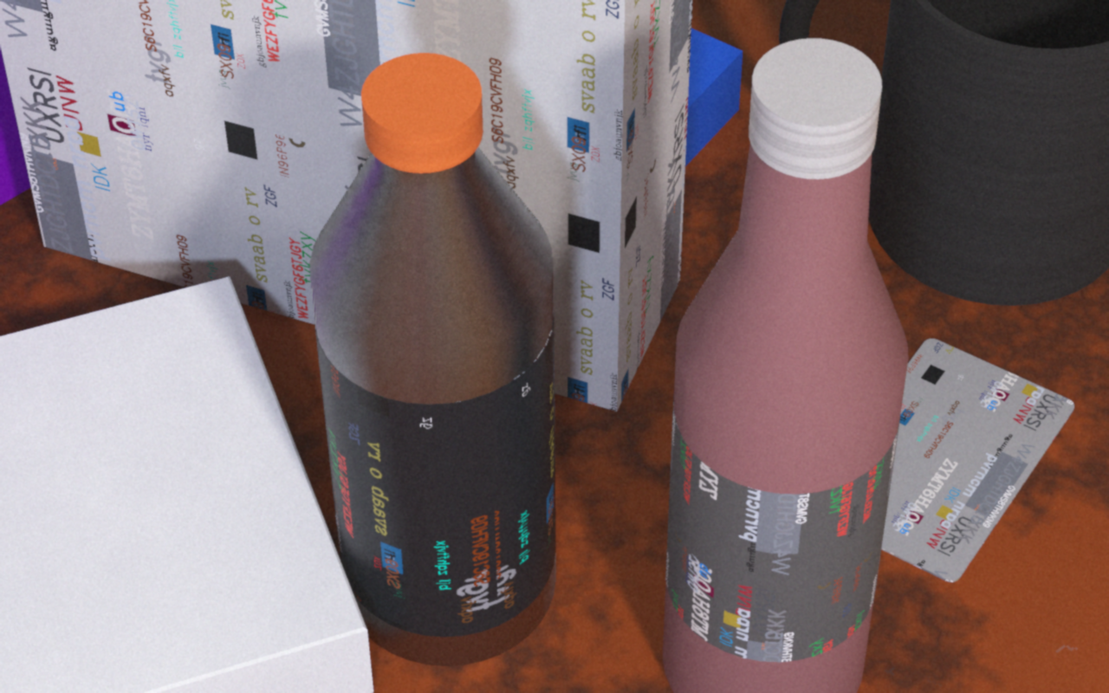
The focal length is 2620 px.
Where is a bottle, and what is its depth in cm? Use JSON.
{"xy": [437, 377], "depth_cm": 68.1}
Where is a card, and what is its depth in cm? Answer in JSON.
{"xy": [962, 455], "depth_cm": 83.0}
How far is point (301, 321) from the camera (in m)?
0.871
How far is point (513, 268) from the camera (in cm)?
67.6
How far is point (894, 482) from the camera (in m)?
0.822
